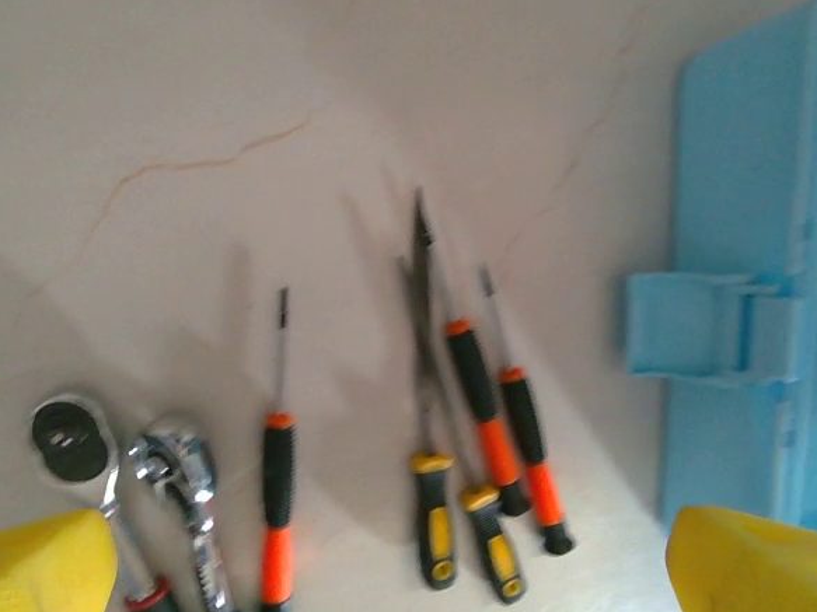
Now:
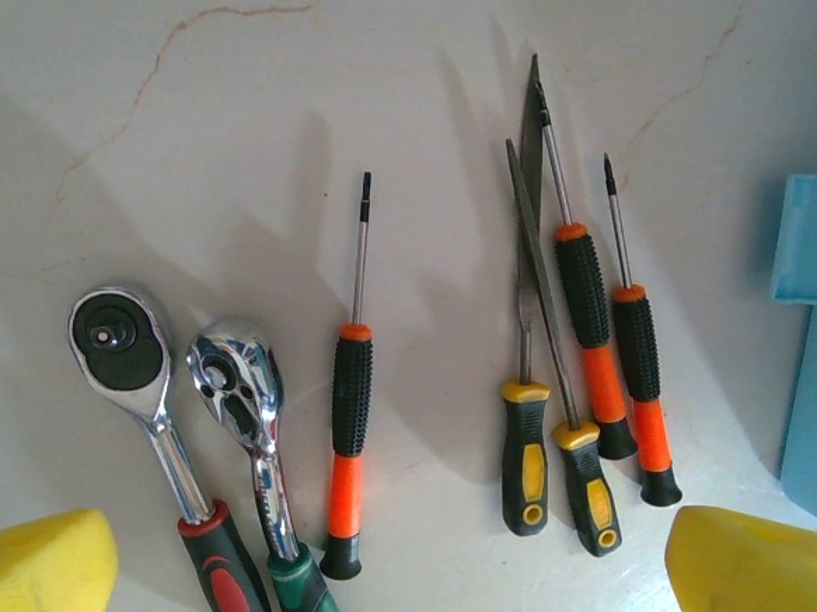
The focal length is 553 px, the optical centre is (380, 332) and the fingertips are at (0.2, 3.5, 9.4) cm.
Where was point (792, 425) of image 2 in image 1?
[667, 478]
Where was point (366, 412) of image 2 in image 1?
[292, 488]
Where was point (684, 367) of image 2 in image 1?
[567, 433]
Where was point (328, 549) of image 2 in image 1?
out of view
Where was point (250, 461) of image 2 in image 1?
[189, 539]
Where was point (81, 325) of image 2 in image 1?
[38, 428]
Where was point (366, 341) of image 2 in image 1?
[290, 426]
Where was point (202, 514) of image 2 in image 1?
[146, 590]
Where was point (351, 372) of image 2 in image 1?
[278, 454]
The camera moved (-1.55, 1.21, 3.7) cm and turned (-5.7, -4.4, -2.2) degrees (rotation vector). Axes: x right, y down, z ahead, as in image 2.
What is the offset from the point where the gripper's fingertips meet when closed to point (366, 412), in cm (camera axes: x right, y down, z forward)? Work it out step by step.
Same point in image 1: (292, 488)
Lens distortion: small
Corrected for the turn = (292, 488) rotated by (5.7, 4.4, 2.2) degrees = (332, 426)
Parallax in x = 332 - 366 = -34 px
Pixels from centre = 332 - 380 = -48 px
Depth = (focal length * move right - pixels from centre * move ahead) / parallax = (553 * (-1.55) - (-48) * 3.7) / (-34) = (-857.15 - (-177.6)) / (-34) = -679.55 / (-34) = 20.0 cm
Right of the camera = (x - centre x) * depth / focal length = (366 - 380) * 20.0 / 553 = -0.5 cm
Down from the camera = (y - centre y) * depth / focal length = (412 - 332) * 20.0 / 553 = 2.9 cm
From the fingertips = (right, down, depth) - fingertips = (-0.5, 2.9, 20.0) - (0.2, 3.5, 9.4) = (-0.7, -0.6, 10.6) cm
Between the fingers? no
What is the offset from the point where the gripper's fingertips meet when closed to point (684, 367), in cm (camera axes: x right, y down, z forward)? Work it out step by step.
Same point in image 1: (567, 433)
Lens distortion: small
Corrected for the turn = (567, 433) rotated by (5.7, 4.4, 2.2) degrees = (610, 387)
Parallax in x = 610 - 684 = -74 px
Pixels from centre = 610 - 380 = 230 px
Depth = (focal length * move right - pixels from centre * move ahead) / parallax = (553 * (-1.55) - 230 * 3.7) / (-74) = (-857.15 - 851) / (-74) = -1708.15 / (-74) = 23.1 cm
Right of the camera = (x - centre x) * depth / focal length = (684 - 380) * 23.1 / 553 = 12.7 cm
Down from the camera = (y - centre y) * depth / focal length = (367 - 332) * 23.1 / 553 = 1.5 cm
From the fingertips = (right, down, depth) - fingertips = (12.7, 1.5, 23.1) - (0.2, 3.5, 9.4) = (12.5, -2.0, 13.7) cm
Between the fingers? no
